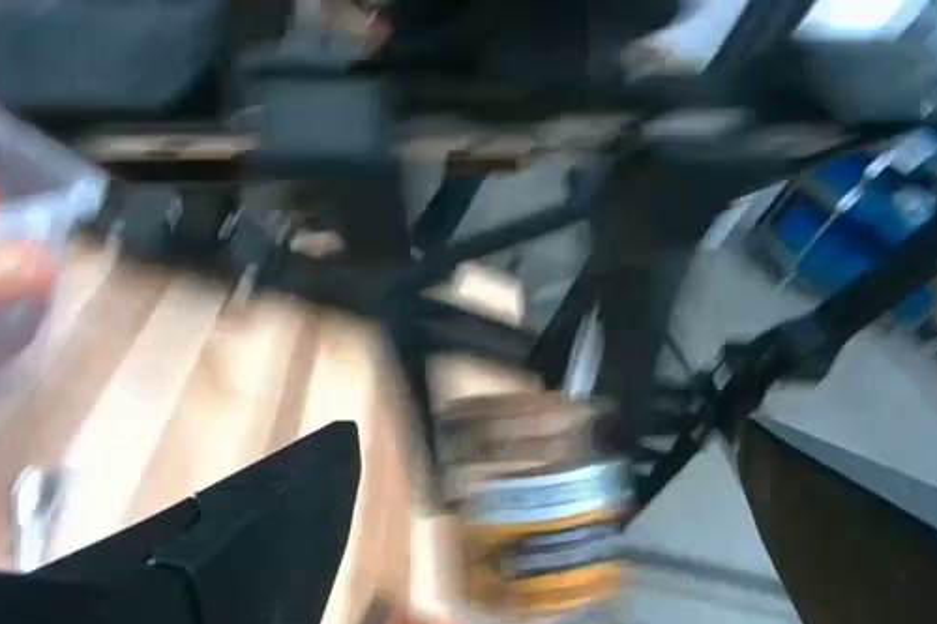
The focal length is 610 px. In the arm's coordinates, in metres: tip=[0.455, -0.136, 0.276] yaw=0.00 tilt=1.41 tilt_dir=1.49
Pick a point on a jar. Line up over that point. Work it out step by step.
Jar: at (529, 497)
Going straight down, the gripper lands at: (496, 544)
Gap right in the image ≈ 0.003 m
Gap up in the image ≈ 0.006 m
Image right, in the arm's axes = (cos(yaw), sin(yaw)) = (cos(0.00), sin(0.00)) = (1.000, 0.000)
Image up, in the arm's axes = (-sin(yaw), cos(yaw)) = (0.000, 1.000)
Move = gap right · image right + gap up · image up = 0.003 · (1.000, 0.000) + 0.006 · (0.000, 1.000) = (0.003, 0.006) m
New position = tip + move = (0.455, -0.136) + (0.003, 0.006) = (0.458, -0.130) m
Distance to move = √(0.003² + 0.006²) = 0.007 m
Lined up before the move (within 0.02 m)? 0.007 < 0.02, so yes
